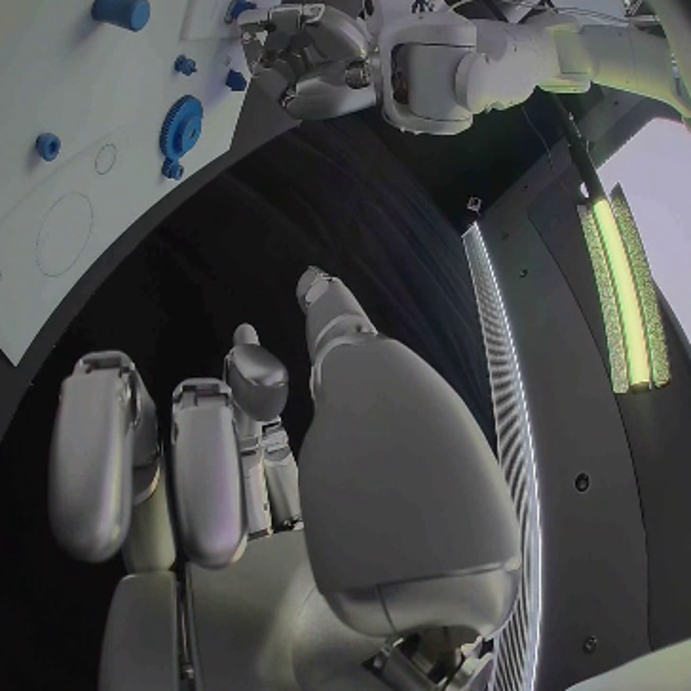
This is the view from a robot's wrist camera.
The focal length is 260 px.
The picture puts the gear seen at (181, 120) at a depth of 0.2 metres.
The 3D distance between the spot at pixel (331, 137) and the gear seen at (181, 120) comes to 1.6 metres.
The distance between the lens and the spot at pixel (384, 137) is 2.4 metres.
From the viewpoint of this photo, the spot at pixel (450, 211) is 2.9 metres away.
